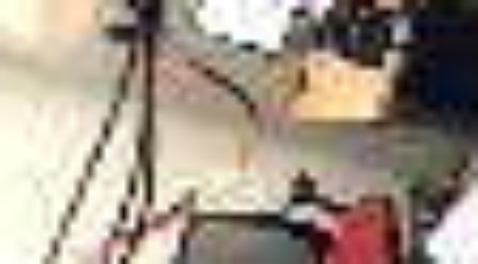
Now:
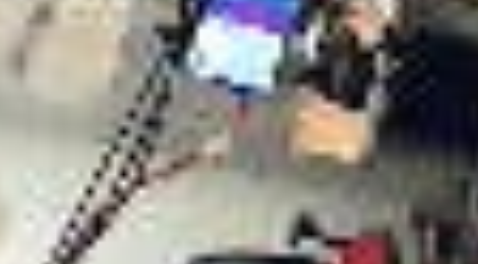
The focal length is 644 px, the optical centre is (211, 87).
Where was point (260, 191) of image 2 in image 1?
[261, 150]
